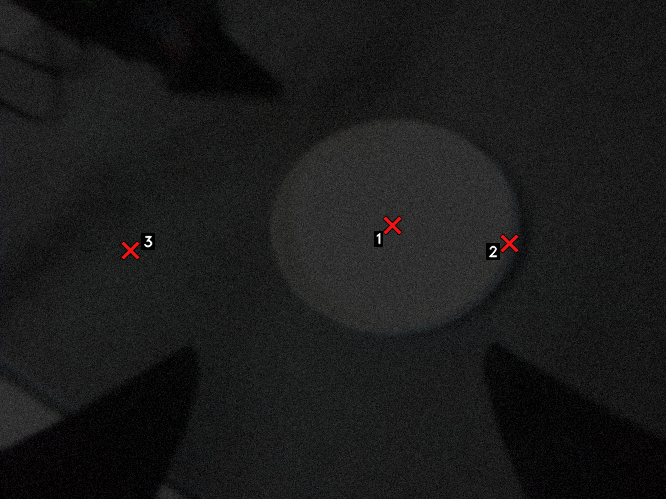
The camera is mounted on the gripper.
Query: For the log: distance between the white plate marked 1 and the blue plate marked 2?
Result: Roughly 10 centimeters
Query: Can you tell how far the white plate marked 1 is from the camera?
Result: Roughly 42 centimeters
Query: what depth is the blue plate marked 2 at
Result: Roughly 37 centimeters
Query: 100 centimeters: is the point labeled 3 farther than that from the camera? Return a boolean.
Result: False
